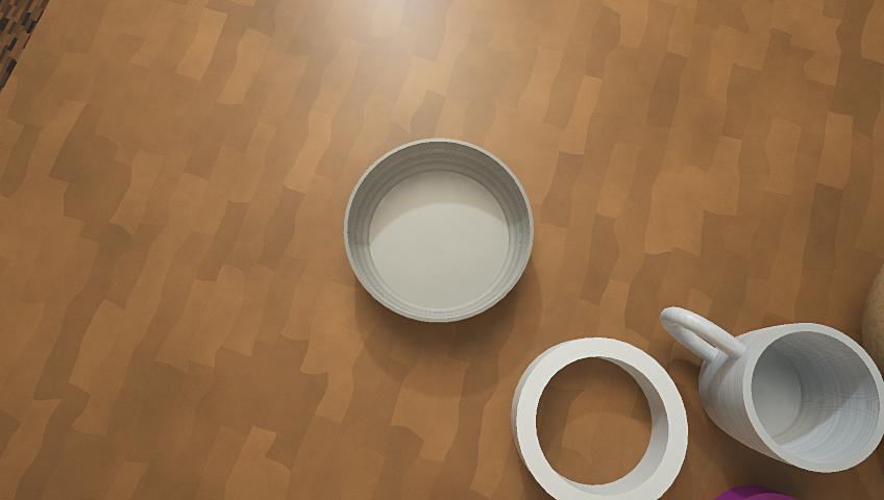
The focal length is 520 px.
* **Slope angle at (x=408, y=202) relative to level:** 0°
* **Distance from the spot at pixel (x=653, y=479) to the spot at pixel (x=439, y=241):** 19cm
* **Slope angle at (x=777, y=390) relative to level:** 0°
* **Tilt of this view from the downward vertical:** 12°
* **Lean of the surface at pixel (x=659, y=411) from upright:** 0°
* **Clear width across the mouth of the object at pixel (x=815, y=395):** 7cm
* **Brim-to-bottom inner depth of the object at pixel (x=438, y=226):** 3cm
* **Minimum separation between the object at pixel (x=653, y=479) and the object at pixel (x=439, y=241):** 4cm
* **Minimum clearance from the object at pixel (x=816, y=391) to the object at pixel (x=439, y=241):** 8cm
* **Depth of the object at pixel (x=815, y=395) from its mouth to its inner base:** 5cm
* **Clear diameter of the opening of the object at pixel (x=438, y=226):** 11cm
